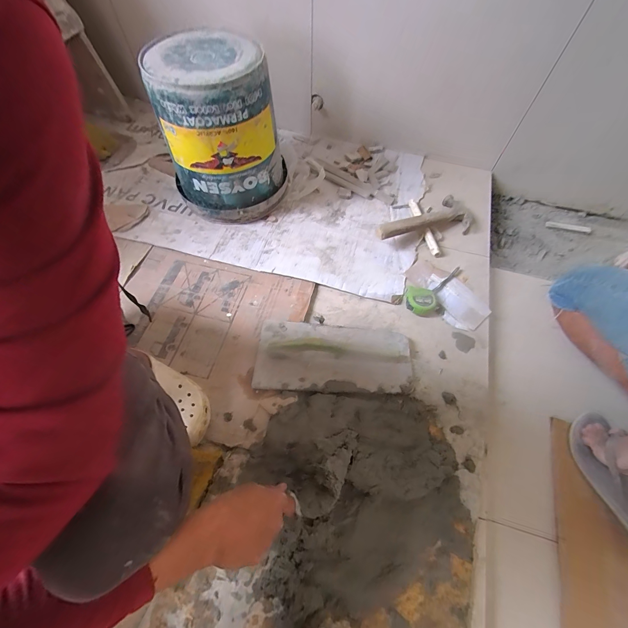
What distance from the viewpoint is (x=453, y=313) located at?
2.316 ft

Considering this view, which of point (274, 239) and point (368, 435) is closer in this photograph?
point (368, 435)

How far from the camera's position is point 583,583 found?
505 mm

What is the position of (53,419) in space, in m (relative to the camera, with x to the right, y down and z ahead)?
(-0.159, 0.064, 0.184)

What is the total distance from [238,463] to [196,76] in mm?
714

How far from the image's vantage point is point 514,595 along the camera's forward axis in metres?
0.494

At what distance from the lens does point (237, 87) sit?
57.6 centimetres

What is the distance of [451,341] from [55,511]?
681 mm

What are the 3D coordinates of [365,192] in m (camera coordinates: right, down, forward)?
(0.149, -0.351, 0.877)

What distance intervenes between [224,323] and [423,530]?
1.763ft

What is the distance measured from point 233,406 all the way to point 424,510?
0.377 meters

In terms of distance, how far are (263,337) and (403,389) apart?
30.4 cm

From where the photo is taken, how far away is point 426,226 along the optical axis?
800 millimetres

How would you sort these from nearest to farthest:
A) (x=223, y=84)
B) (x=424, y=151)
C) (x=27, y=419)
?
(x=27, y=419) → (x=223, y=84) → (x=424, y=151)

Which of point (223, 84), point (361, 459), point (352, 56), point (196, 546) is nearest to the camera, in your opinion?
point (196, 546)

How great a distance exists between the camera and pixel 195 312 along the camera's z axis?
697 millimetres

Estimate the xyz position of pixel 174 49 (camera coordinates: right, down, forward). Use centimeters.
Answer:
(-28.5, -54.0, 61.7)

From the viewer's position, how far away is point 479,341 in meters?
0.680

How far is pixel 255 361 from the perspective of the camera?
2.036ft

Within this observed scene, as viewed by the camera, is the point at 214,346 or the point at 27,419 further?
the point at 214,346

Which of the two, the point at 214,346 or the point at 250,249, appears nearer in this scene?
the point at 214,346

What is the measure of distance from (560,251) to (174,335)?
3.703ft

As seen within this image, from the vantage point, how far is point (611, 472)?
0.556 meters
